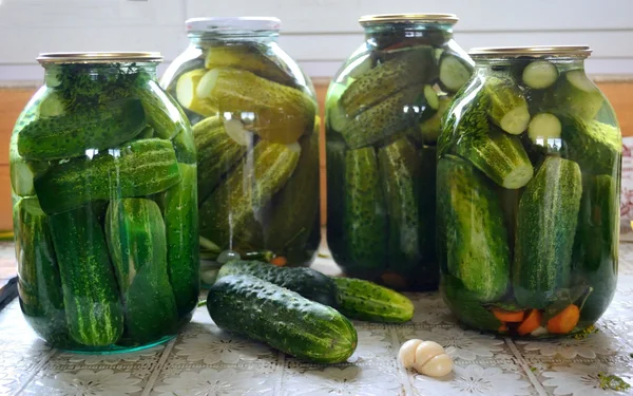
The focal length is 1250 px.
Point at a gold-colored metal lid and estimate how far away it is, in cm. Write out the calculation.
Location: (98, 57)
Endpoints: (37, 58), (161, 56)
Span in pixels = √((161 − 37)² + (58 − 56)²) = 124 px
Real span ≈ 9.5 cm
Distance = focal length × real span / span in pixels = 1250 × 9.5 / 124 = 95.8 cm
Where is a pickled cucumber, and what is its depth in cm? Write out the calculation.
Location: (363, 215)
Endpoints: (362, 149), (365, 277)
Span in pixels = √((365 − 362)² + (277 − 149)²) = 128 px
Real span ≈ 11.6 cm
Distance = focal length × real span / span in pixels = 1250 × 11.6 / 128 = 113.3 cm
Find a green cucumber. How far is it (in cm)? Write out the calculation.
Location: (547, 232)
Endpoints: (532, 307), (560, 158)
Span in pixels = √((560 − 532)² + (307 − 158)²) = 152 px
Real span ≈ 11.8 cm
Distance = focal length × real span / span in pixels = 1250 × 11.8 / 152 = 97.0 cm
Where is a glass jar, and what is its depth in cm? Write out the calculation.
Location: (104, 205)
Endpoints: (98, 53), (111, 351)
Span in pixels = √((111 − 98)² + (351 − 53)²) = 298 px
Real span ≈ 23.1 cm
Distance = focal length × real span / span in pixels = 1250 × 23.1 / 298 = 96.9 cm
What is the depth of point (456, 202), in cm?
101.2
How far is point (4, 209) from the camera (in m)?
1.398
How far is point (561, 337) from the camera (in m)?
1.010
